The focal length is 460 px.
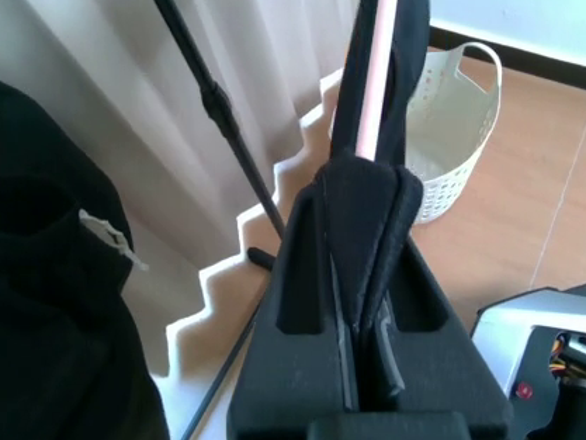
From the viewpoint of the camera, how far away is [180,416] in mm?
1221

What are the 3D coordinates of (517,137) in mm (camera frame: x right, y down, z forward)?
(701, -259, 1379)

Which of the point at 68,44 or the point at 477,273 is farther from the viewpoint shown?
the point at 477,273

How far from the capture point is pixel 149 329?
1144 millimetres

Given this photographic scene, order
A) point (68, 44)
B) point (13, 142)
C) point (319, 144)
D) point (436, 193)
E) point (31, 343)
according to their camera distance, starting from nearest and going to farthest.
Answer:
point (31, 343), point (13, 142), point (68, 44), point (436, 193), point (319, 144)

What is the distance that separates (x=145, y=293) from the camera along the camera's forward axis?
42.15 inches

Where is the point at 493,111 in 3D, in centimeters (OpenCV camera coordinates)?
(48.0, -25.9, 105.8)

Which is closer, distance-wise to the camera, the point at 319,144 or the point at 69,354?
the point at 69,354

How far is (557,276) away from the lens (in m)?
1.17

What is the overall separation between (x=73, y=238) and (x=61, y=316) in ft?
0.22

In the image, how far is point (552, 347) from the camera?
909 mm

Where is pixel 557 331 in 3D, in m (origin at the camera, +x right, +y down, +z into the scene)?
(0.548, 0.230, 0.916)

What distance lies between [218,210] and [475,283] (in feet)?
2.35

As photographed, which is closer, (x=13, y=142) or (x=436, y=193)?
(x=13, y=142)

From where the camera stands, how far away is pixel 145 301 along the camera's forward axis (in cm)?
108.4

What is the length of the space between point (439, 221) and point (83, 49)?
1016 mm

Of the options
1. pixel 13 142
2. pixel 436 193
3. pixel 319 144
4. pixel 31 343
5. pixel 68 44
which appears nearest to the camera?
pixel 31 343

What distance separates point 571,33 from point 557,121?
25.9cm

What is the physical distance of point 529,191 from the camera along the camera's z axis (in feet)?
4.24

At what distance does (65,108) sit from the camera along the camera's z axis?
67.4cm

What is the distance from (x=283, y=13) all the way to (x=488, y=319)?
2.648ft

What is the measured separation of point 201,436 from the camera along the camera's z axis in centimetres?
117.7

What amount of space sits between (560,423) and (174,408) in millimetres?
928
